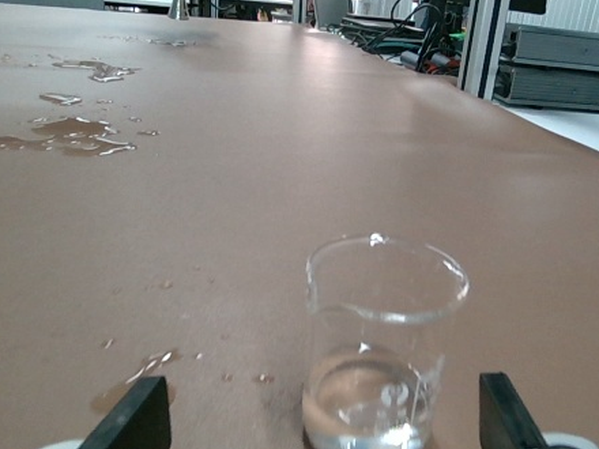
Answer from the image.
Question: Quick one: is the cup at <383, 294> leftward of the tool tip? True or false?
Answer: false

